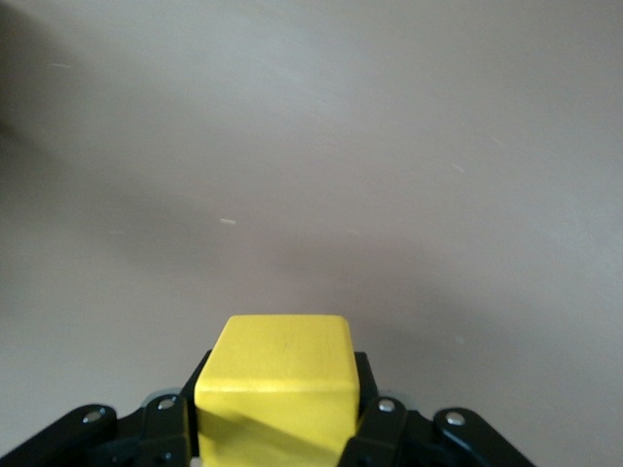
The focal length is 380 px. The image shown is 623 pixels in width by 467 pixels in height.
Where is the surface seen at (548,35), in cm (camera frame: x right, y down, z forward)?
(16.6, -14.2, 26.4)

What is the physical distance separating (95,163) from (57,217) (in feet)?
0.20

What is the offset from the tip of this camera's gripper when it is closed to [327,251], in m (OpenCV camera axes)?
(0.022, -0.046, 0.146)

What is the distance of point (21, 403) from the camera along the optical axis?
37.0 centimetres

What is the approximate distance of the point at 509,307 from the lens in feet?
1.00

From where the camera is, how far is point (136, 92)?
0.30m

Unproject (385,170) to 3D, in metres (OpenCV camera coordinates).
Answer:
(0.056, -0.050, 0.293)

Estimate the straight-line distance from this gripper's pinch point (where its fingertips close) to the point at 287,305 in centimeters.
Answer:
15.9

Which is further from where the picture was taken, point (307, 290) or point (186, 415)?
point (307, 290)

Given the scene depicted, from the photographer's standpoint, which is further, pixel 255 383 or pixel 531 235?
pixel 531 235

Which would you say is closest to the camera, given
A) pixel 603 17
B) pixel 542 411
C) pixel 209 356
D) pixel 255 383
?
pixel 255 383

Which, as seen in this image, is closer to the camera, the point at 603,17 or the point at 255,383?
the point at 255,383

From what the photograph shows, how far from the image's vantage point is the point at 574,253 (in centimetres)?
29.1

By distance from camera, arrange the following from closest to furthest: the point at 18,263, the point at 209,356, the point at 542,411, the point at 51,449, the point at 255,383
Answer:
the point at 51,449, the point at 255,383, the point at 209,356, the point at 542,411, the point at 18,263

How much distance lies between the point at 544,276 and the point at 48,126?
1.393 ft

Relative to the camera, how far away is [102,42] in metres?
0.29

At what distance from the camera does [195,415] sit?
0.12 m

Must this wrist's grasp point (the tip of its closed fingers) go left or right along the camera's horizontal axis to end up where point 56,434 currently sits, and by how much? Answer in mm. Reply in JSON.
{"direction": "left", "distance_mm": 58}

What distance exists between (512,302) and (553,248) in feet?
0.17

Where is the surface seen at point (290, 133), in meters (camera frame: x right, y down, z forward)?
(-0.018, -0.079, 0.295)

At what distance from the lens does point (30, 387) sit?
365 mm

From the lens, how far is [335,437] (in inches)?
4.71

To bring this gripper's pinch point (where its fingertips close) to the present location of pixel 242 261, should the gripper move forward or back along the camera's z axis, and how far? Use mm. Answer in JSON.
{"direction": "forward", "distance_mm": 155}

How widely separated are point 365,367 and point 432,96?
0.713 feet

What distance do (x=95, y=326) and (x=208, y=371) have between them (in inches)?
10.95

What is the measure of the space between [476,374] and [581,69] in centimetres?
24.7

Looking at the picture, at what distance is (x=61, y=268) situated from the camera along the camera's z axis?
13.26 inches
